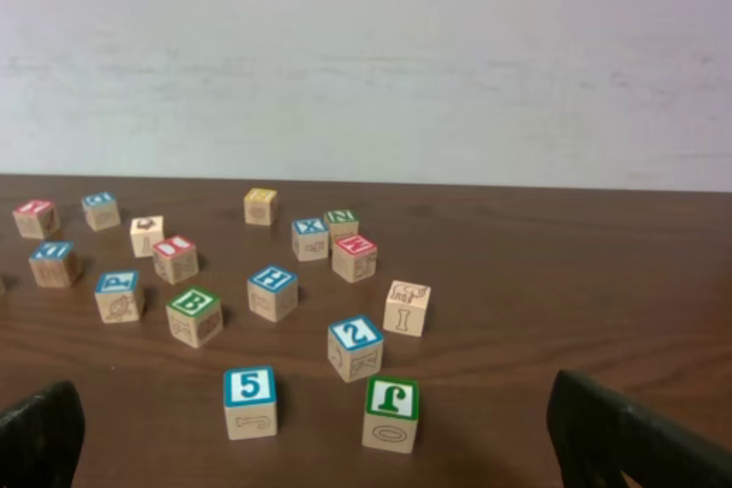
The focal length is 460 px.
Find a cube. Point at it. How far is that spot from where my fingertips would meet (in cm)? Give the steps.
Where the fingertips would meet: at (305, 420), depth ~ 9.5 cm
Cube: at (249, 384), depth ~ 27.7 cm
Forward = object depth - fingertip depth = 27.7 - 9.5 = 18.2 cm
Right of the fingertips ~ -3.4 cm
Down from the fingertips ~ 4.5 cm
Distance = sqrt(forward**2 + right**2 + down**2) = sqrt(18.2**2 + (-3.4)**2 + 4.5**2) = 19.1 cm
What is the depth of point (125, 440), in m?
0.278
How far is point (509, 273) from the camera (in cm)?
42.9
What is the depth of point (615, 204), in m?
0.555
